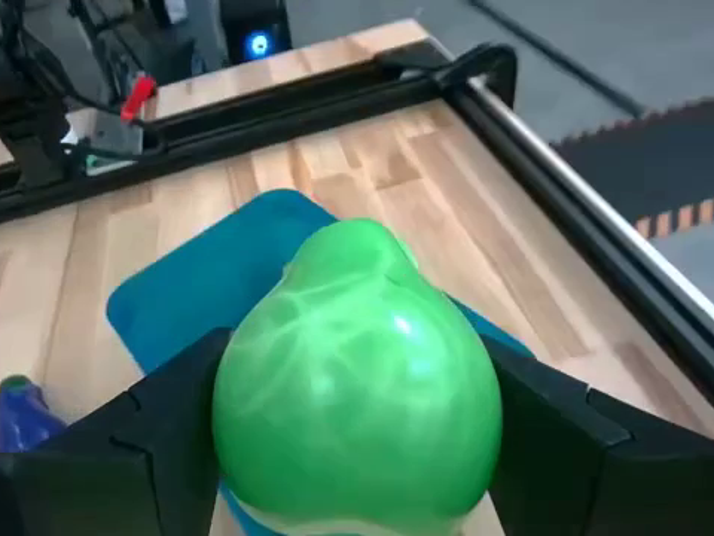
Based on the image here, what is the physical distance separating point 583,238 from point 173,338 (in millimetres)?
257

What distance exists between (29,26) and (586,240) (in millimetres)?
434

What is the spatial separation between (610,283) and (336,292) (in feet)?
0.872

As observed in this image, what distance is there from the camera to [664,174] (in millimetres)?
1569

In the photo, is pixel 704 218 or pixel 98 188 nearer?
pixel 98 188

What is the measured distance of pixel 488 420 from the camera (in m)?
0.076

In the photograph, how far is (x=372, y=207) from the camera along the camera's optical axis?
368 mm

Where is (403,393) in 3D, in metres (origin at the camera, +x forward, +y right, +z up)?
(0.067, 0.006, -0.017)

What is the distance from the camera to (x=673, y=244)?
4.676 ft

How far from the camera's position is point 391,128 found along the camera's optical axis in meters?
0.435

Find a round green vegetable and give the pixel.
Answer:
(354, 378)

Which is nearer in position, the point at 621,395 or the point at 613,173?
the point at 621,395

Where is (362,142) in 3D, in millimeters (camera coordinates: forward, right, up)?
(427, 3, 110)

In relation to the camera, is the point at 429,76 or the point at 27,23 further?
the point at 429,76

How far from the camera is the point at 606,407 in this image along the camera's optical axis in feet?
0.241

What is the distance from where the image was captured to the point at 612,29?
7.571 feet

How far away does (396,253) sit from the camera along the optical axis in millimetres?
91

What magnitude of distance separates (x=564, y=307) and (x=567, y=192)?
86 mm
